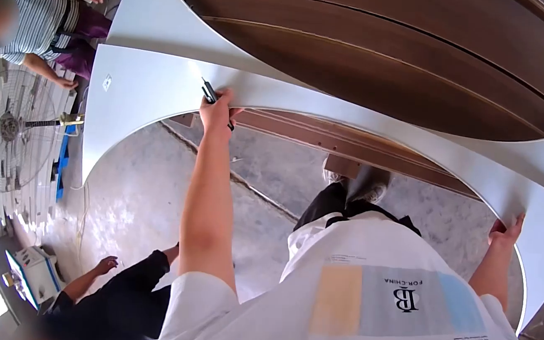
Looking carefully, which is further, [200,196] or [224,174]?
[224,174]

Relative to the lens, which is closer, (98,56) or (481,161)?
(481,161)

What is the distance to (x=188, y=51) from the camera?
2.008ft

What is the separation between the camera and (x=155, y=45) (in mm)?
641

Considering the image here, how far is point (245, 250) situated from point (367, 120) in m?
1.330

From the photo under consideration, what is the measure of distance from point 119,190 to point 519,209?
8.077 ft

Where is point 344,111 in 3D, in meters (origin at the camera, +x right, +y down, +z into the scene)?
(0.164, -0.134, 0.554)

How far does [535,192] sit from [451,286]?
1.740ft

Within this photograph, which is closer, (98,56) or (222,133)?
(222,133)

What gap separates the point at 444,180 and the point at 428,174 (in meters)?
0.051

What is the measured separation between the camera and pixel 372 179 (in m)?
1.498

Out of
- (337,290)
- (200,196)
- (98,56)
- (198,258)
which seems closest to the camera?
(337,290)

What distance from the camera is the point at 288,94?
57.7cm

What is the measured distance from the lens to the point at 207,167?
0.499 m

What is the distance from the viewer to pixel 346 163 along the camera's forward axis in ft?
2.498

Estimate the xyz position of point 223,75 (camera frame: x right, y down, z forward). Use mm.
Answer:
(-125, -229, 594)

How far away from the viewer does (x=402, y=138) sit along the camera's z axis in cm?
53.0

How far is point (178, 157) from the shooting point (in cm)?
167.2

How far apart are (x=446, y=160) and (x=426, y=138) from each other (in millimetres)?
80

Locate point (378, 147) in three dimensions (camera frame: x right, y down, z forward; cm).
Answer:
(26.6, -5.7, 59.8)

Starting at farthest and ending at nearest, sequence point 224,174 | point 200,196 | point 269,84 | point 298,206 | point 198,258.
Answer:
1. point 298,206
2. point 269,84
3. point 224,174
4. point 200,196
5. point 198,258

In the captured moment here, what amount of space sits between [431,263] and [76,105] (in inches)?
107.33

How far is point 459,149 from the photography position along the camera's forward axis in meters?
0.485
